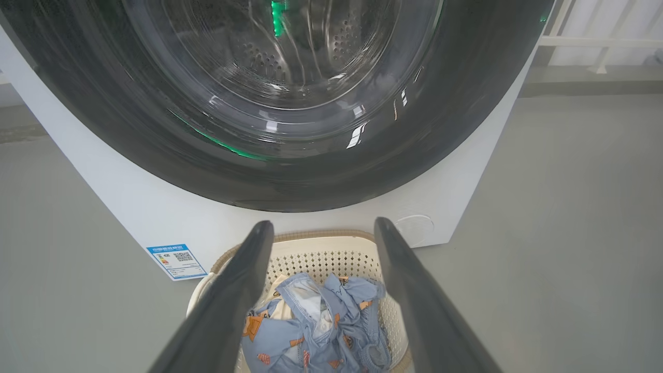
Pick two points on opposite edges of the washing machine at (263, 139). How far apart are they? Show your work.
Actual size ~ 57.3 cm
Opposite edges: (53, 139), (497, 139)
Apparent size = 497 - 53 = 444 px
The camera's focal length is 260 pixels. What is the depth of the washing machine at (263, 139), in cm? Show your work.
Depth = focal length * actual size / apparent size = 260 * 57.3 / 444 = 33.6 cm
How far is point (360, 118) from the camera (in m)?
0.331
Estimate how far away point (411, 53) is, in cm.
28.7
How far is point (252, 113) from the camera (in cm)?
32.3
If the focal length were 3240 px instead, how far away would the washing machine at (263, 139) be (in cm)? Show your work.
Depth = focal length * actual size / apparent size = 3240 * 57.3 / 444 = 418.1 cm
